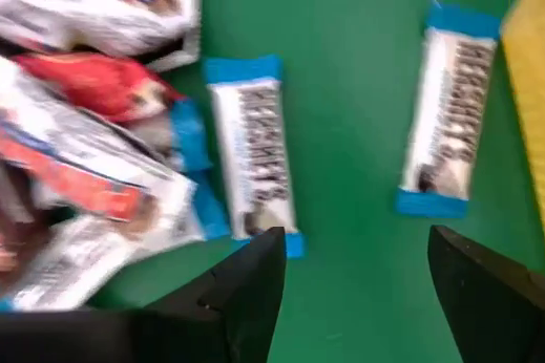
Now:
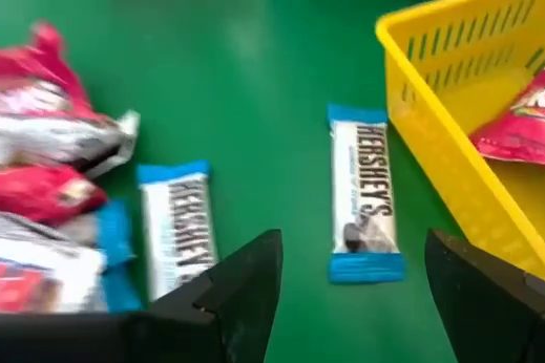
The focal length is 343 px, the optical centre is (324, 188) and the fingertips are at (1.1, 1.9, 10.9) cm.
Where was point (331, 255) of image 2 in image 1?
[399, 190]
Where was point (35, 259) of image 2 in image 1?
[132, 177]
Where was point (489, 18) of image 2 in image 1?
out of view
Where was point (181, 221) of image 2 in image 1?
[254, 135]
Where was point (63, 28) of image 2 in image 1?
out of view
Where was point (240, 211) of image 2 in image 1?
[314, 125]
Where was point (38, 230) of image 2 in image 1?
[119, 132]
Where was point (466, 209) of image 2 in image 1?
out of view
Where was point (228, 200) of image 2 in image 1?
[302, 108]
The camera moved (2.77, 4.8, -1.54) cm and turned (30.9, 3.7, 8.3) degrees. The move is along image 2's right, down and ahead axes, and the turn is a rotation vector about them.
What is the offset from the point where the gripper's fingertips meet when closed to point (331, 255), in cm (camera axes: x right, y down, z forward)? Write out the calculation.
In image 1: (399, 190)
Lens distortion: small
Corrected for the turn = (399, 190) rotated by (-30.9, -3.7, -8.3) degrees = (400, 382)
Disparity in y = 382 - 255 = 127 px
Pixels from centre = 382 - 188 = 194 px
Depth = (focal length × move down - pixels from centre × move ahead) / disparity = (343 × 4.8 - 194 × (-1.54)) / 127 = (1646.4 - (-298.76)) / 127 = 1945.16 / 127 = 15.3 cm
Right of the camera = (x - centre x) × depth / focal length = (331 - 324) × 15.3 / 343 = 0.3 cm
Down from the camera = (y - centre y) × depth / focal length = (255 - 188) × 15.3 / 343 = 3.0 cm
Offset = (right, down, depth) - fingertips = (0.3, 3.0, 15.3) - (1.1, 1.9, 10.9) = (-0.8, 1.1, 4.4) cm
Would the fingertips close on that exact spot? no
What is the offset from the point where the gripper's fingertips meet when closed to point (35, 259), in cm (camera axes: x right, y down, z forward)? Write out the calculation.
In image 1: (132, 177)
Lens distortion: small
Corrected for the turn = (132, 177) rotated by (-30.9, -3.7, -8.3) degrees = (80, 421)
Disparity in y = 421 - 259 = 162 px
Pixels from centre = 421 - 188 = 233 px
Depth = (focal length × move down - pixels from centre × move ahead) / disparity = (343 × 4.8 - 233 × (-1.54)) / 162 = (1646.4 - (-358.82)) / 162 = 2005.22 / 162 = 12.4 cm
Right of the camera ≈ -10.6 cm
Down from the camera ≈ 2.6 cm
Offset = (right, down, depth) - fingertips = (-10.6, 2.6, 12.4) - (1.1, 1.9, 10.9) = (-11.7, 0.7, 1.5) cm
Would the fingertips close on that exact spot? no
